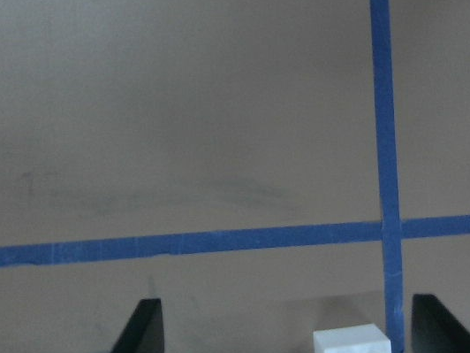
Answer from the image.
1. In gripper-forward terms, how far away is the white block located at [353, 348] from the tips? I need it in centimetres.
2.2 centimetres
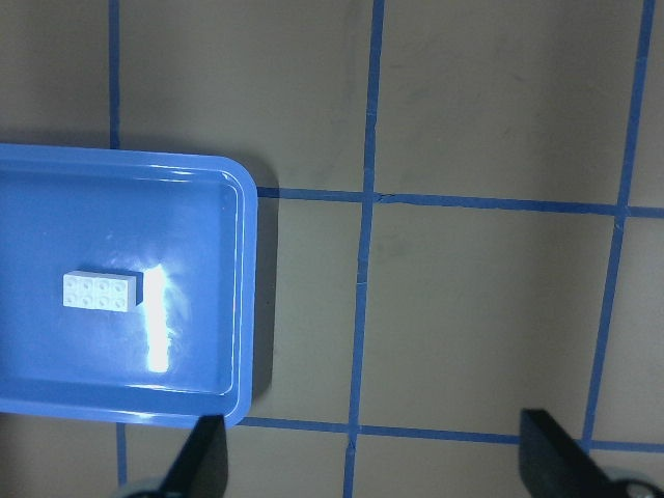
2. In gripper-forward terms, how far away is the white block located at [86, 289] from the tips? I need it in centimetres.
30.7 centimetres
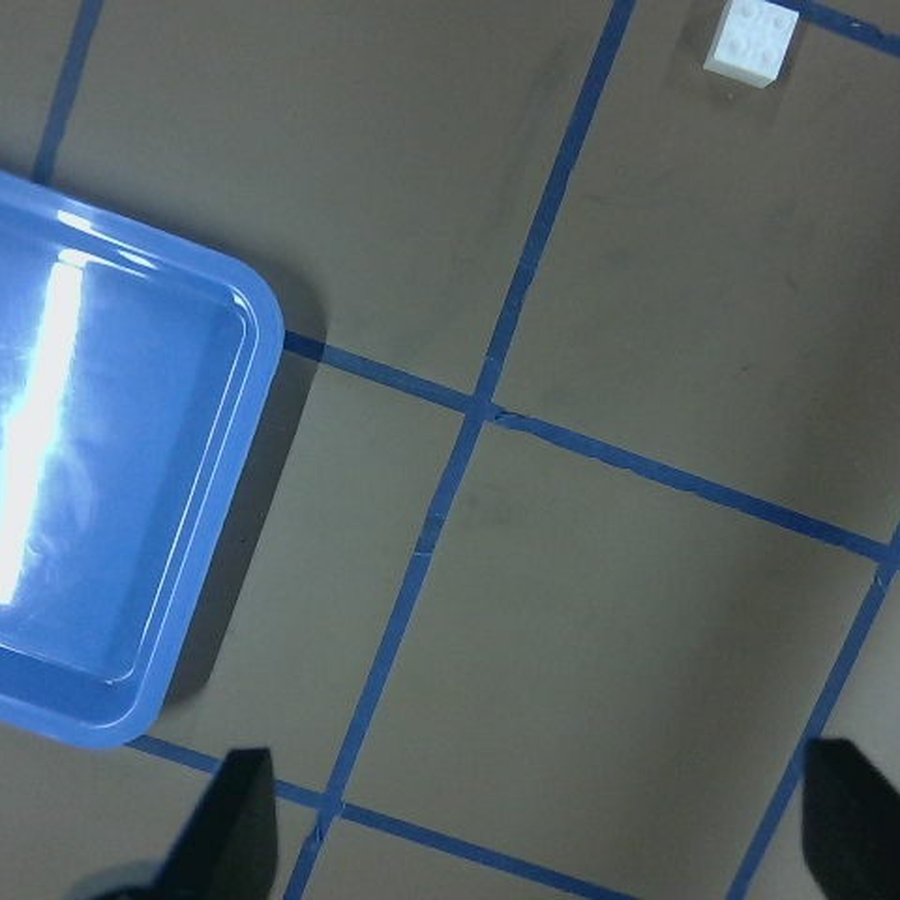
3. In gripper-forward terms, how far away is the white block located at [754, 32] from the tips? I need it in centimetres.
27.4 centimetres
